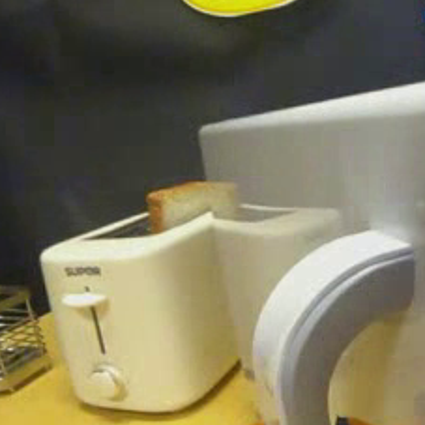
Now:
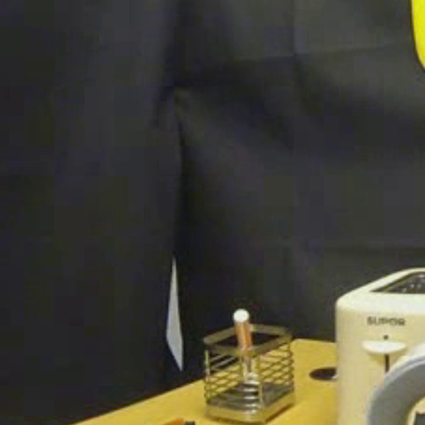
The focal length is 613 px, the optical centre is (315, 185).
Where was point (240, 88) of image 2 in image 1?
[3, 43]
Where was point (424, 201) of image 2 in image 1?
[187, 140]
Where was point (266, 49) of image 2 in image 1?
[25, 0]
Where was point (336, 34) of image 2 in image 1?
out of view
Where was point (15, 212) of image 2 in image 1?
out of view
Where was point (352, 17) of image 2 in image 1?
out of view
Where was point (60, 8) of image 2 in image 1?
out of view
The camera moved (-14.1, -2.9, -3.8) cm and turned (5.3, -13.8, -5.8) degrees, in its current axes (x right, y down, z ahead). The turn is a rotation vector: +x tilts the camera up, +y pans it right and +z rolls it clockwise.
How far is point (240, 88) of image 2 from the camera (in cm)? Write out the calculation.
Match in image 1: (3, 43)
Lens distortion: too large to triangulate
Depth by eye ≈ 115.4 cm
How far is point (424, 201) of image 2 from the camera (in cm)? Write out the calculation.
Match in image 1: (187, 140)
Lens distortion: too large to triangulate
Depth by eye ≈ 98.1 cm
